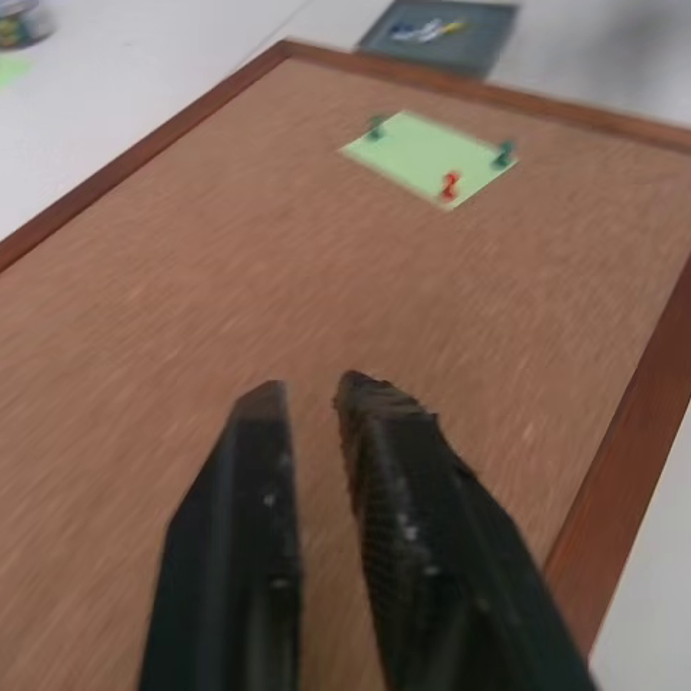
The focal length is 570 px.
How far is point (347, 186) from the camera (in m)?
0.292
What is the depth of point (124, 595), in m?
0.176
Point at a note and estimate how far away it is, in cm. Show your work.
Position in the image: (428, 148)
Opposite edges: (354, 141), (495, 179)
Size in pixels = √((495 - 354)² + (179 - 141)²) = 146 px
Physical size ≈ 8.0 cm
Distance = focal length × physical size / size in pixels = 570 × 8.0 / 146 = 31.2 cm
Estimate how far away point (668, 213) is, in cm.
25.6
